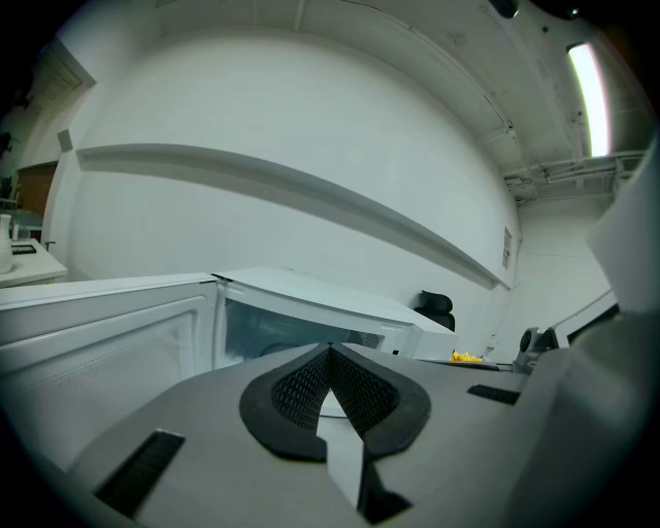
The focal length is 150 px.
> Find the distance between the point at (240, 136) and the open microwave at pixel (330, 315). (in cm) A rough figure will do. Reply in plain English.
The vector from the point at (240, 136) to the open microwave at pixel (330, 315) has a length of 93 cm.
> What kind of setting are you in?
A plain white-walled indoor room
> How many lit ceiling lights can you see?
There is one lit ceiling light.
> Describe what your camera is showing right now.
A gripper with dark, textured fingers is in front of a white microwave with its door open, in a room with white walls, a white table off to the left and a bright light overhead.
